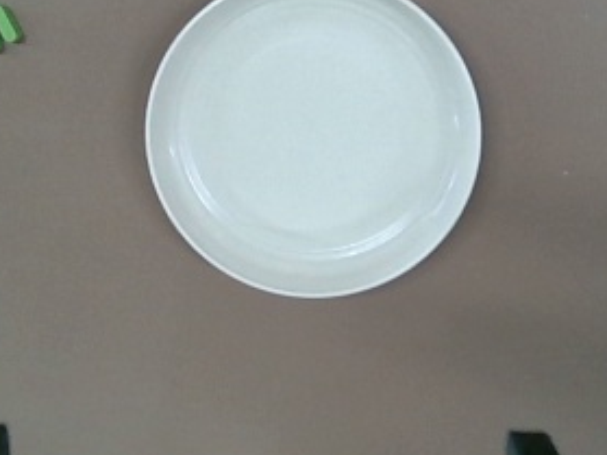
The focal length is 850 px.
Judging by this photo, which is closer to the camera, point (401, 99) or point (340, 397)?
point (401, 99)

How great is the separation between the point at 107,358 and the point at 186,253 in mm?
95

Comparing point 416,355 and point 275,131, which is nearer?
point 275,131

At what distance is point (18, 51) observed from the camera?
1.687 feet

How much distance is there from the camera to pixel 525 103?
50.3cm

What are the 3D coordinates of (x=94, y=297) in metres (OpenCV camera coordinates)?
(-0.138, 0.045, 0.567)

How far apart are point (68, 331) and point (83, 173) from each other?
11.3 centimetres

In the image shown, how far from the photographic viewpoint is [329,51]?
0.49 metres

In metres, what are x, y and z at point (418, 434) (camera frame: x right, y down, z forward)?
(0.078, 0.138, 0.583)

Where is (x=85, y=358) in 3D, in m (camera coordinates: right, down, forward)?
(-0.147, 0.087, 0.582)

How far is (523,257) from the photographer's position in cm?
53.6

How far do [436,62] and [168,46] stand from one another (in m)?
0.16

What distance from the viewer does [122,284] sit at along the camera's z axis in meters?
0.56

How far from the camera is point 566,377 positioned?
1.841ft

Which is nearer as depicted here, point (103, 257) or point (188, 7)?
point (188, 7)

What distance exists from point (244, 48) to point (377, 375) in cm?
23.3

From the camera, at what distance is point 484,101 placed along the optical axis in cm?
50.5

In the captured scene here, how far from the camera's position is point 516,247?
53.4 centimetres

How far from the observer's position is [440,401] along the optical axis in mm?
573

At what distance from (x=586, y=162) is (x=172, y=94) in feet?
0.84

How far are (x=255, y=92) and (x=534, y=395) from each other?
27.1 cm
